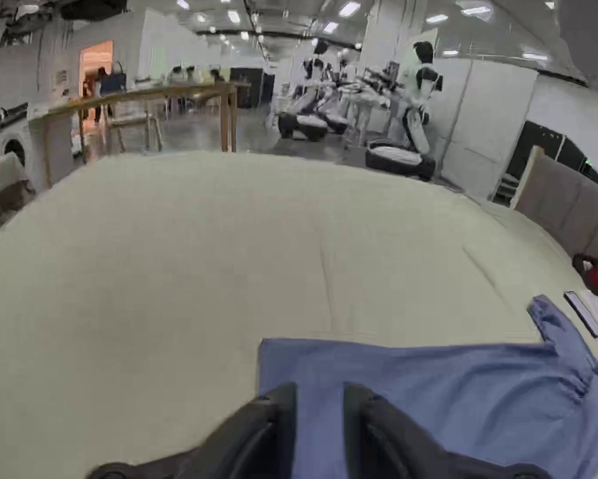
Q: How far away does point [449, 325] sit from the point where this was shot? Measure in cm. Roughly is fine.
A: approx. 30 cm
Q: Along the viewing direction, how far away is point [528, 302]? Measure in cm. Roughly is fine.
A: approx. 37 cm
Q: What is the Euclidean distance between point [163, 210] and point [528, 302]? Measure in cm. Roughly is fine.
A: approx. 78 cm
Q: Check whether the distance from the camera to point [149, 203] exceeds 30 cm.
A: yes
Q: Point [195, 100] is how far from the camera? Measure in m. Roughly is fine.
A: approx. 5.65 m
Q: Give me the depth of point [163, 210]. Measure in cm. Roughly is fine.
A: approx. 47 cm
